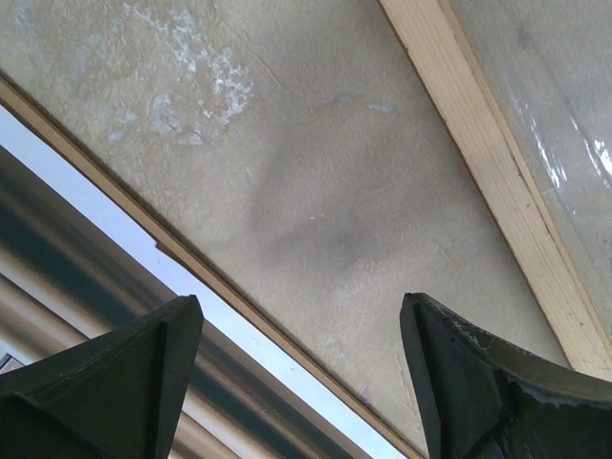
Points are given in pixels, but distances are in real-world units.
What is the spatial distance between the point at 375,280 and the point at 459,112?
0.268 feet

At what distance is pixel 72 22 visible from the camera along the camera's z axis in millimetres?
161

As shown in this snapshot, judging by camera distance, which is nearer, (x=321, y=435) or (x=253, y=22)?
(x=253, y=22)

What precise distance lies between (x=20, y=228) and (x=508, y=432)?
217 millimetres

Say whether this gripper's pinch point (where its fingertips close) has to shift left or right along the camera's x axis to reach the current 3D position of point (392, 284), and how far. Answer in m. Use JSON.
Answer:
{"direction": "right", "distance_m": 0.041}

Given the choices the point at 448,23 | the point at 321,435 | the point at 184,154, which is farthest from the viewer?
the point at 321,435

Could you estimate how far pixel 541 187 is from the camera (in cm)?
15.8

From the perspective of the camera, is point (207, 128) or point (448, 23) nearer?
point (448, 23)

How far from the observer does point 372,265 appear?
0.603ft

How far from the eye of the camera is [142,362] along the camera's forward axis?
102 millimetres

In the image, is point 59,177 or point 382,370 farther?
point 382,370

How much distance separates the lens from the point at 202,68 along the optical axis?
0.526 ft

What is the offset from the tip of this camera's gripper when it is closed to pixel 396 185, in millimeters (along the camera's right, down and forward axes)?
(38, -45, 19)

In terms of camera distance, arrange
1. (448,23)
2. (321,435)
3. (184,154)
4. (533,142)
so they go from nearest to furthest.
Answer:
(448,23)
(533,142)
(184,154)
(321,435)

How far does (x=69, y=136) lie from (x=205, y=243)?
7.4 centimetres

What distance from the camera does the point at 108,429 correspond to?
0.087 m

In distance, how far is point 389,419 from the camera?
0.727ft

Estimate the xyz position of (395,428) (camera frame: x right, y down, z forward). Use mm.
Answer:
(50, 111, 224)

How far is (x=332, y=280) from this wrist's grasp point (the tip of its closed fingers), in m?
0.044

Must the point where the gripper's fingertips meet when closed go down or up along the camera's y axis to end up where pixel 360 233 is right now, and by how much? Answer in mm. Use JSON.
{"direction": "up", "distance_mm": 25}

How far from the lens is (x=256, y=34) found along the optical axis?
0.499 feet

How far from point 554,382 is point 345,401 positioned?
163 millimetres

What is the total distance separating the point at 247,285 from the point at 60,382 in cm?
12.7

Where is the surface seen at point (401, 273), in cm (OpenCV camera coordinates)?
(4.3, 2.0, 18.3)

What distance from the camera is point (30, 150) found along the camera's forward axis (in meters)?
0.181

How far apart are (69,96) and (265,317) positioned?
13.0 cm

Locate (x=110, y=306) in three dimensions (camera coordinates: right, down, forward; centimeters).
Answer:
(-9.9, 3.9, 21.2)
